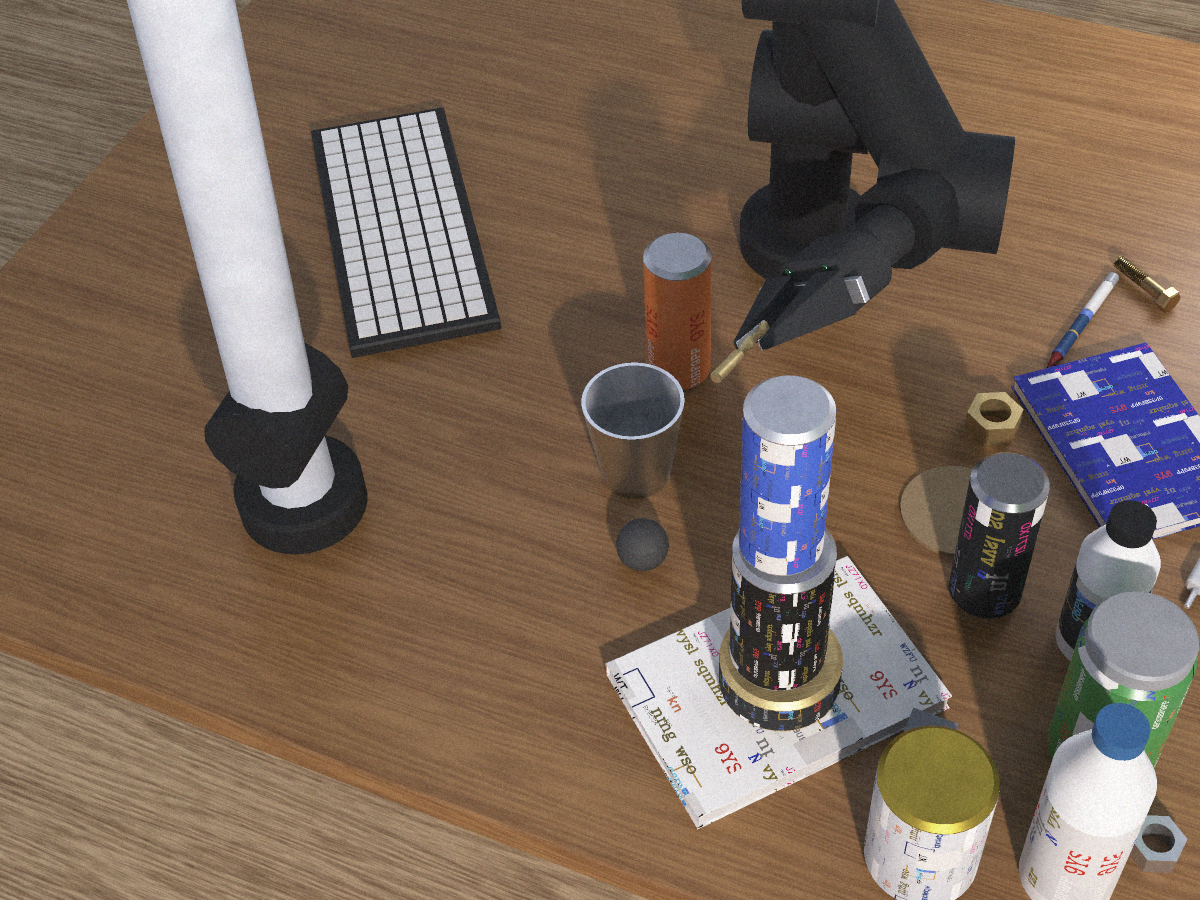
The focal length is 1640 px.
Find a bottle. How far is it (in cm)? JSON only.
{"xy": [1090, 809], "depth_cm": 95.3}
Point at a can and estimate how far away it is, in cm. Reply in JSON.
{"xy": [930, 814], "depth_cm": 98.4}
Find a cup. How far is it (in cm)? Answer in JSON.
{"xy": [634, 413], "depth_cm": 129.7}
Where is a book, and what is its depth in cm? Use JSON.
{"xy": [746, 754], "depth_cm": 112.2}
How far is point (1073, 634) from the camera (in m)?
1.156
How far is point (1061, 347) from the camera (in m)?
1.359
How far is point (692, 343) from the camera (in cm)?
131.7
